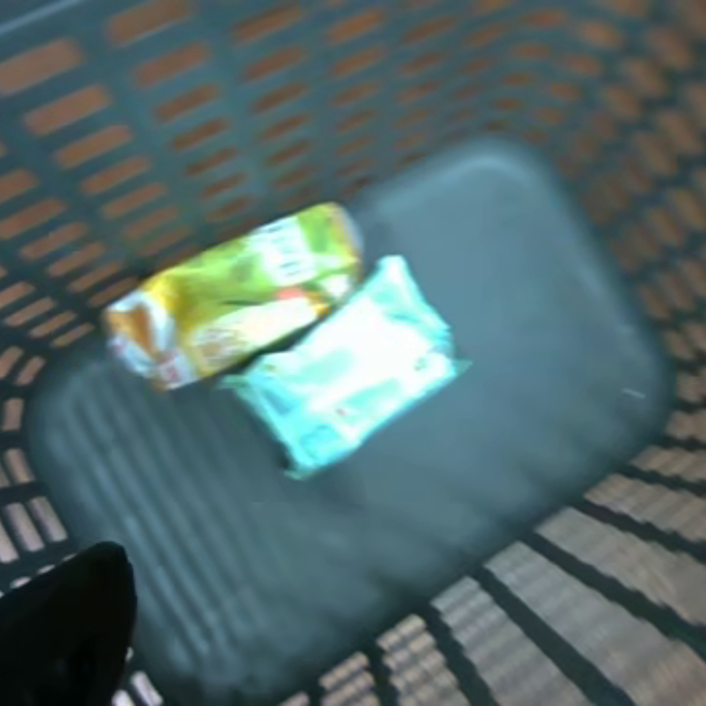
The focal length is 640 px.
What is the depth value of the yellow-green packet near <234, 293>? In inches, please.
about 13.4 inches

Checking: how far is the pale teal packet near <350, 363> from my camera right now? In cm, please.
about 36.0 centimetres

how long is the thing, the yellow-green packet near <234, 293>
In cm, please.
about 13.7 centimetres

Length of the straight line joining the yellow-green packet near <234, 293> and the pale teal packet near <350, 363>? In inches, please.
about 2.9 inches

